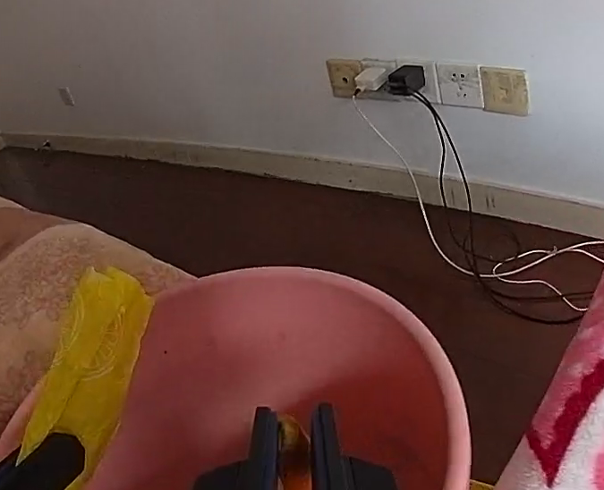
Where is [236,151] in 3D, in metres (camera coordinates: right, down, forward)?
(-0.178, -0.258, 1.494)

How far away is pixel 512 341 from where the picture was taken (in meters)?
0.843

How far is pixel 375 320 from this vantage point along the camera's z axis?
0.240m

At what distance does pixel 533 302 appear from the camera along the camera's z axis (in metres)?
0.884

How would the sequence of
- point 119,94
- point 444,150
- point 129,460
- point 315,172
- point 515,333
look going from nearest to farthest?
point 129,460 → point 515,333 → point 444,150 → point 315,172 → point 119,94

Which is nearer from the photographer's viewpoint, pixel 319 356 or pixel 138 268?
pixel 319 356

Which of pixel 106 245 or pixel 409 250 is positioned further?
pixel 409 250

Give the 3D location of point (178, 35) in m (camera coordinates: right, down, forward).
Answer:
(-0.318, -0.551, 1.343)

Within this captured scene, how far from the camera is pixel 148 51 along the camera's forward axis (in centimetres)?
146.2

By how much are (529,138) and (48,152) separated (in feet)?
6.991

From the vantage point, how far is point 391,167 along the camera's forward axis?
119.0 centimetres

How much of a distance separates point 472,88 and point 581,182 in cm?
26.0

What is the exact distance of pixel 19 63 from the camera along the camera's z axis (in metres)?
2.066

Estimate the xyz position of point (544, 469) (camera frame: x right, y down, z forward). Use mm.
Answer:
(86, 77, 168)

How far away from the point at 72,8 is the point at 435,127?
4.067 ft

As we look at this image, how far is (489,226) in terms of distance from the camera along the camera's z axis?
3.471ft

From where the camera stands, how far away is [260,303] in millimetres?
283

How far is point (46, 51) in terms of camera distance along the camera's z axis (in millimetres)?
1845

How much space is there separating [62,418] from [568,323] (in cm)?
83.8

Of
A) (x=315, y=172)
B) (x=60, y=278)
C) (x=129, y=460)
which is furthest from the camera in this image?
(x=315, y=172)

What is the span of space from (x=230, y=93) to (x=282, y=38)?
271 millimetres

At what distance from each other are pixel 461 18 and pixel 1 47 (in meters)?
2.082

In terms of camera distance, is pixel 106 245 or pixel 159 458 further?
pixel 106 245
